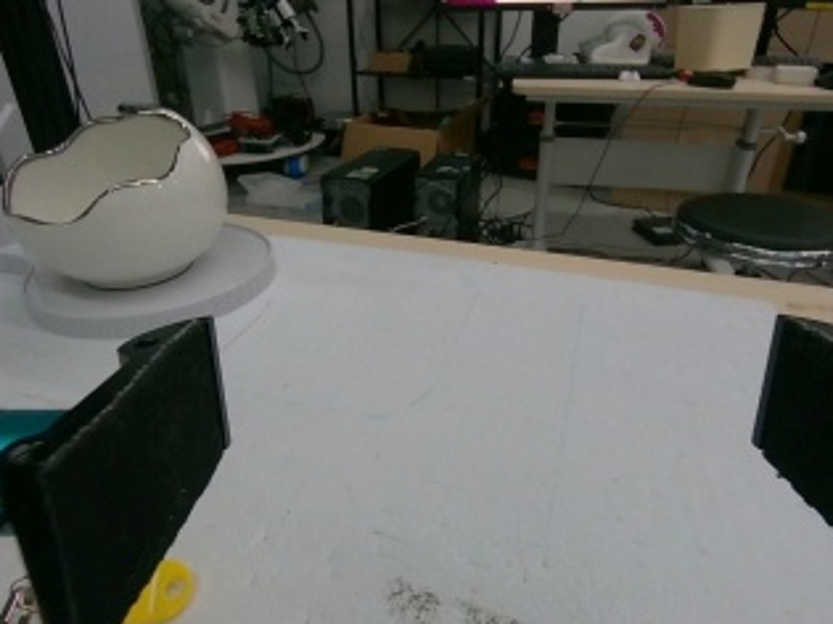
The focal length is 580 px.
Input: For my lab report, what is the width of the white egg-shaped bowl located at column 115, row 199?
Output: Around 5.1 inches.
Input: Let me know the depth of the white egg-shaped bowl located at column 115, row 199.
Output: Around 12.9 inches.
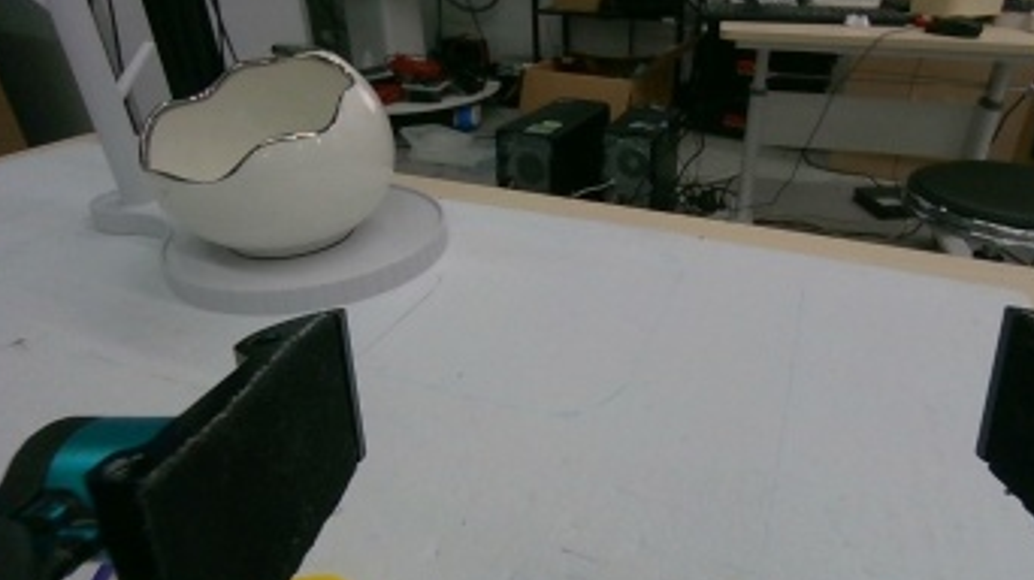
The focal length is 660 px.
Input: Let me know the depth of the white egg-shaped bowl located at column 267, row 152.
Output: Around 12.7 inches.
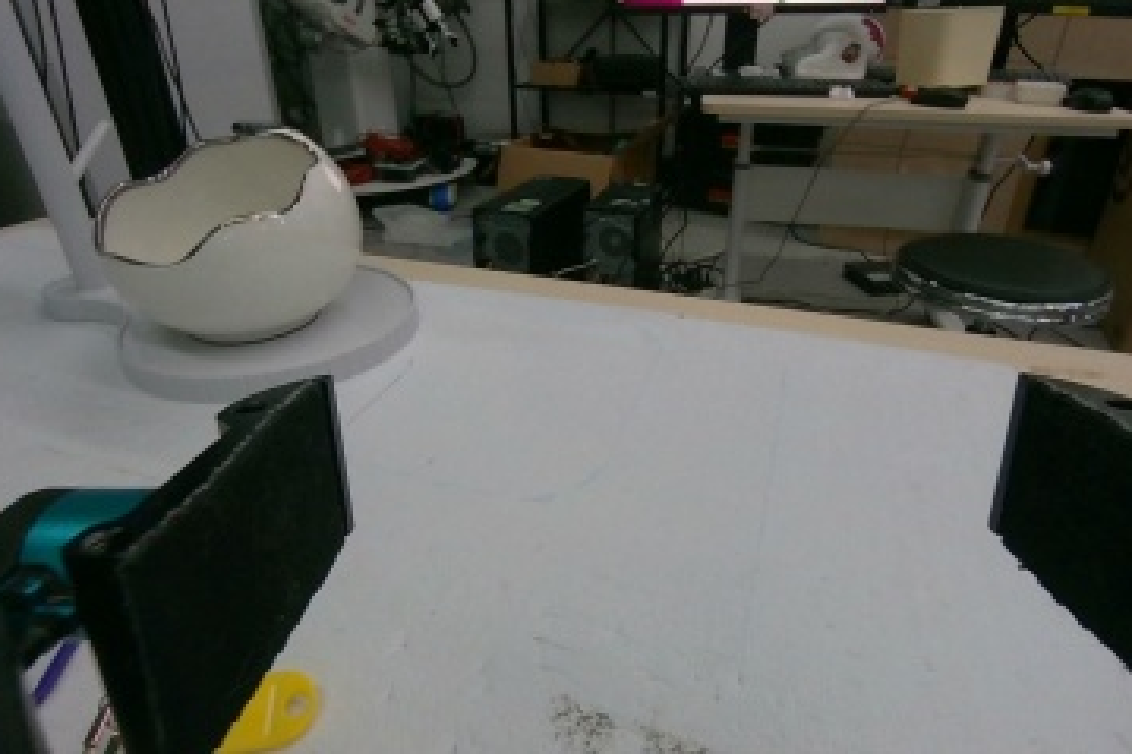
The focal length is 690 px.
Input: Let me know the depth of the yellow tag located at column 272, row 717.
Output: Around 7.7 inches.
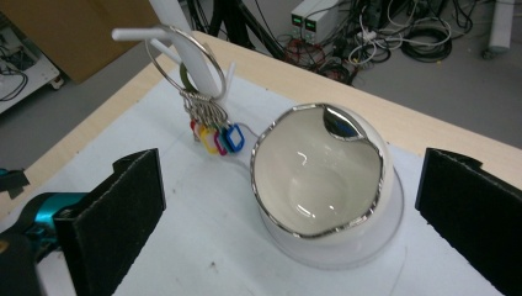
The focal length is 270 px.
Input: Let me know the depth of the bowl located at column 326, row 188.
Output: Around 12.1 inches.
